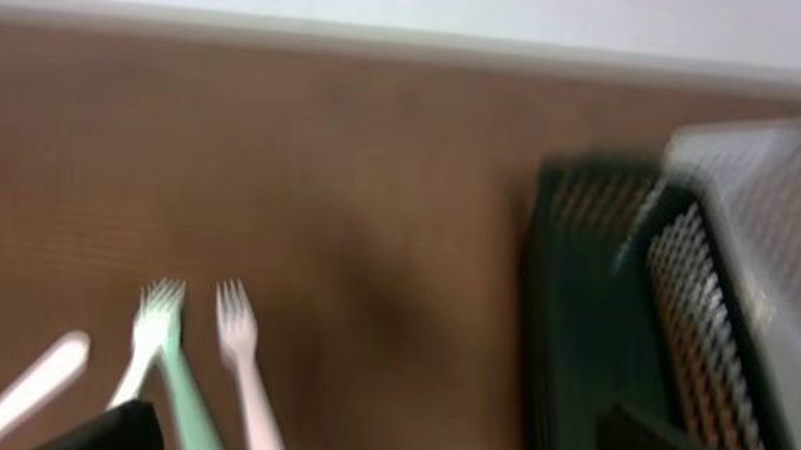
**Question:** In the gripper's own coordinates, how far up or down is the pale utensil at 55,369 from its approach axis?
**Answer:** Down: 142 mm

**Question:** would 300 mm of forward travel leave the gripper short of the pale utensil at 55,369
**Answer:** Nope

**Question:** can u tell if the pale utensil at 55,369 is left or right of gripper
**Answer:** Left

